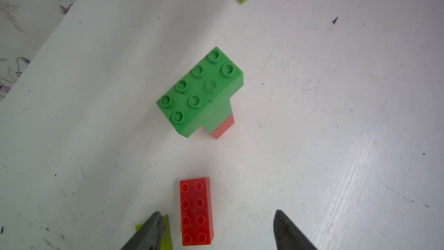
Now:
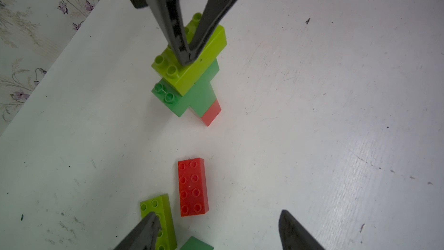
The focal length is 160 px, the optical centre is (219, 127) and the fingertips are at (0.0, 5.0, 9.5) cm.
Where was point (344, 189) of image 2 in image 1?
[370, 223]
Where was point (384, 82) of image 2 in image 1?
[422, 100]
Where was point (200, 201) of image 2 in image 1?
[205, 231]
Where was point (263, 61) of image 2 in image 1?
[281, 65]
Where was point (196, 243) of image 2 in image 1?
out of view
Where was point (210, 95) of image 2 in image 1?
[227, 111]
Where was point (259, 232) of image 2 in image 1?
out of view
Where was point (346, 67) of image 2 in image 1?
[378, 79]
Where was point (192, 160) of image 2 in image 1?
[197, 181]
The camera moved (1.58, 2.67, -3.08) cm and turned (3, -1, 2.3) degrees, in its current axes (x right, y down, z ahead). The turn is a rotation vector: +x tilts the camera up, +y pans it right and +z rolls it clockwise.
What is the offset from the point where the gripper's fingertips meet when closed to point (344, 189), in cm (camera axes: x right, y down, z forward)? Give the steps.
Match in image 1: (370, 223)
Lens distortion: small
Without the rotation = (370, 223) rotated by (-3, 1, -2.3) degrees = (385, 230)
Disparity in x = 385 - 344 = 41 px
Pixels from centre = 385 - 219 = 166 px
Depth = (focal length · move right - pixels from centre · move ahead) / disparity = (160 · 1.58 - 166 · (-3.08)) / 41 = (252.8 - (-511.28)) / 41 = 764.08 / 41 = 18.6 cm
Right of the camera ≈ 14.6 cm
Down from the camera ≈ 6.7 cm
Offset = (right, down, depth) - fingertips = (14.6, 6.7, 18.6) - (0.0, 5.0, 9.5) = (14.6, 1.7, 9.1) cm
If I closed now, would that point be between the fingertips? no
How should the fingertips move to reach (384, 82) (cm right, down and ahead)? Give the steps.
Match in image 1: (422, 100)
Lens distortion: small
Without the rotation = (422, 100) rotated by (-3, 1, -2.3) degrees = (426, 100)
Disparity in x = 426 - 384 = 42 px
Pixels from centre = 426 - 219 = 207 px
Depth = (focal length · move right - pixels from centre · move ahead) / disparity = (160 · 1.58 - 207 · (-3.08)) / 42 = (252.8 - (-637.56)) / 42 = 890.36 / 42 = 21.2 cm
Right of the camera ≈ 21.9 cm
Down from the camera ≈ -5.6 cm
Offset = (right, down, depth) - fingertips = (21.9, -5.6, 21.2) - (0.0, 5.0, 9.5) = (21.9, -10.6, 11.7) cm
If I closed now, would that point be between the fingertips? no
